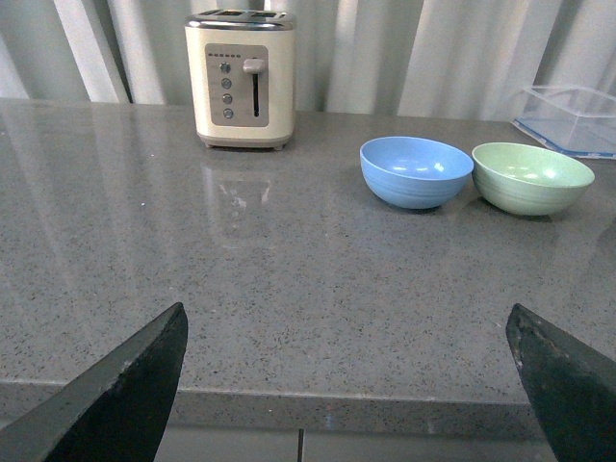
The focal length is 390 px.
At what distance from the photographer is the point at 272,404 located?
9.90 inches

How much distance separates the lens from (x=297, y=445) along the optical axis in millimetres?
263

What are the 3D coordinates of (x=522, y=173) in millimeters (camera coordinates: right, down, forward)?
(292, -86, 520)

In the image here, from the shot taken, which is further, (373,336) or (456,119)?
(456,119)

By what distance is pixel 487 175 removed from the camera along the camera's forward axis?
17.67 inches

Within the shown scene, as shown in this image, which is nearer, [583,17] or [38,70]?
[583,17]

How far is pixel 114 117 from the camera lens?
2.460 feet

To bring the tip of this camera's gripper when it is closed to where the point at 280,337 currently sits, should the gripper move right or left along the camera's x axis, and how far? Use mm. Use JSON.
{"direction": "left", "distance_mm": 29}

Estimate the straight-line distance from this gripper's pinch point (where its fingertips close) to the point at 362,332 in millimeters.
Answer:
203

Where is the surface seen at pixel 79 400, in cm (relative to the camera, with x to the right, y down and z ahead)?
(-3.9, 2.8, 6.5)

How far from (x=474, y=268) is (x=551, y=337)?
0.307 meters

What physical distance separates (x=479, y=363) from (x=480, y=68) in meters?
0.696

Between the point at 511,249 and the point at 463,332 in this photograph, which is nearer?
the point at 463,332

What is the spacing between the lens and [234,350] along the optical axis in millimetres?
276

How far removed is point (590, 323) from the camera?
31.2 cm

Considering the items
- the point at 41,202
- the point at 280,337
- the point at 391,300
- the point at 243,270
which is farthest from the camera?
the point at 41,202

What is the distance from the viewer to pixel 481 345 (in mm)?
288

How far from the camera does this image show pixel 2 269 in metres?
0.342

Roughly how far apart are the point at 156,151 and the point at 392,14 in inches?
19.75

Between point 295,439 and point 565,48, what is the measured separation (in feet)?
2.863

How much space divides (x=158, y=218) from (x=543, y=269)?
1.332 ft

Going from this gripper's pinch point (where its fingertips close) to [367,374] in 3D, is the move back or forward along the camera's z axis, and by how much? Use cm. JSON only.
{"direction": "forward", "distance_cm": 16.1}

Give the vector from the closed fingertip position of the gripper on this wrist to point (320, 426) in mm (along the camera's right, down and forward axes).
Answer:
(0, 108, 159)

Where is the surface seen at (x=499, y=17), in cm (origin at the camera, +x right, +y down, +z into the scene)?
(36.1, -41.3, 71.8)

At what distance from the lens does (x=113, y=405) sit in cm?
6.8

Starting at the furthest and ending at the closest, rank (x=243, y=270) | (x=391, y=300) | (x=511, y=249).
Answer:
(x=511, y=249) > (x=243, y=270) > (x=391, y=300)

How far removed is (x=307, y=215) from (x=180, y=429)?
259mm
